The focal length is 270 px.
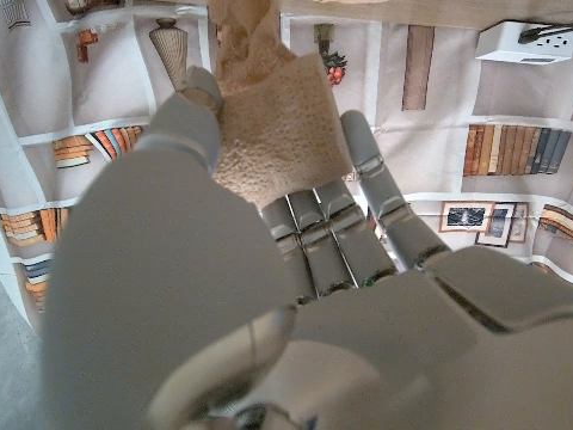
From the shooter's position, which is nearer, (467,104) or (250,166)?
(250,166)

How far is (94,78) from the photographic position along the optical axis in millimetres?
612

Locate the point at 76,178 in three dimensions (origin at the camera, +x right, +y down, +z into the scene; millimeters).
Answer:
(-533, -85, 704)

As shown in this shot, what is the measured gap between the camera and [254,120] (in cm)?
11.6

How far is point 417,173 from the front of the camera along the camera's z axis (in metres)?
0.60

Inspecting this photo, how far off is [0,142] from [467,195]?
112.9cm

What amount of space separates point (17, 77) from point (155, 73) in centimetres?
32.2

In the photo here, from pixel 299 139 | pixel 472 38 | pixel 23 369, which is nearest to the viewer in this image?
pixel 299 139

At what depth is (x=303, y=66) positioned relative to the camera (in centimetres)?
11.6

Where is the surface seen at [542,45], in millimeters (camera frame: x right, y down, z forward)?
(459, -278, 462)

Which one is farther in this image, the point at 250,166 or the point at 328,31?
the point at 328,31

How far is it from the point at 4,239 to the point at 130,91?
0.58 m

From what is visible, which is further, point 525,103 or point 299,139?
point 525,103

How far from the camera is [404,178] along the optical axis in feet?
1.99

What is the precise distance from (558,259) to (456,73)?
0.48 m

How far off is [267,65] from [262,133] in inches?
1.31

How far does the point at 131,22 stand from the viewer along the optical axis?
22.28 inches

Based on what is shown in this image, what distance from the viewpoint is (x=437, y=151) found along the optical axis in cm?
58.5

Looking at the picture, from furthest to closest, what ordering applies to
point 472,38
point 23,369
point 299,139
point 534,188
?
point 23,369
point 534,188
point 472,38
point 299,139

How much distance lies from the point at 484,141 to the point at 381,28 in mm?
318

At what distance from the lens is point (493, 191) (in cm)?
59.7

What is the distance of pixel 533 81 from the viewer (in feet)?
1.79

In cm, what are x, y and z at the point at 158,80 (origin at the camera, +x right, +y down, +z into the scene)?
(-28.5, -27.5, 61.4)
